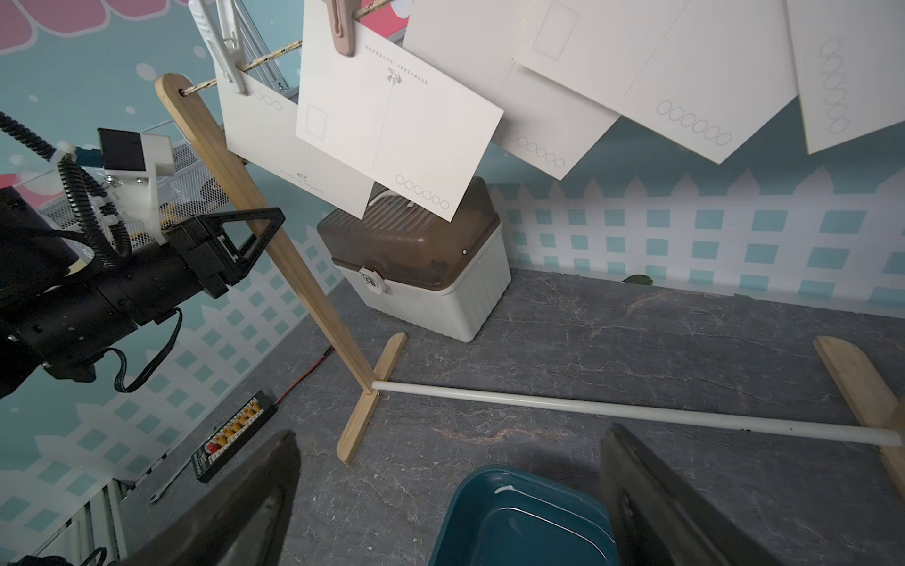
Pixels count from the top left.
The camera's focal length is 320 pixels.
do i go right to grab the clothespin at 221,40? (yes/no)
No
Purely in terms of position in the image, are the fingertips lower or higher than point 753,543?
Higher
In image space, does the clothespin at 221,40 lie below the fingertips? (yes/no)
No
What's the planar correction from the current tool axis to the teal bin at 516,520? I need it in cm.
Right 8 centimetres, down 30 centimetres
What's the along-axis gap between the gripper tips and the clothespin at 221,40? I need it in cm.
21 centimetres
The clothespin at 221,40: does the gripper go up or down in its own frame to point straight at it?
Up
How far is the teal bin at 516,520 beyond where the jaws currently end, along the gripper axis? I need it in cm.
14 centimetres
